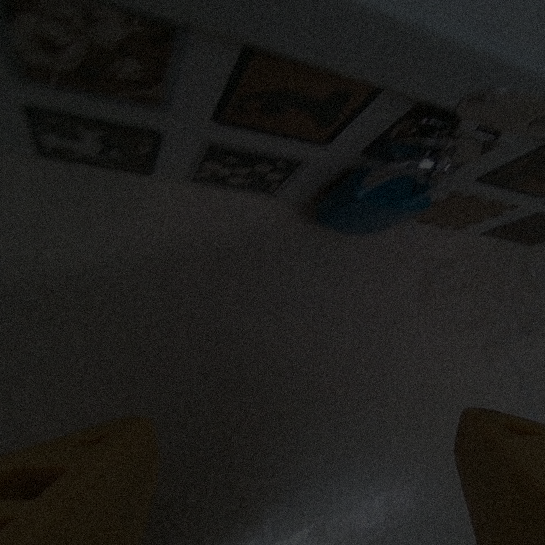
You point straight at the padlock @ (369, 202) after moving 1.8 centimetres right and 3.6 centimetres up.
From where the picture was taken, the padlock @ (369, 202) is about 11.9 centimetres away.
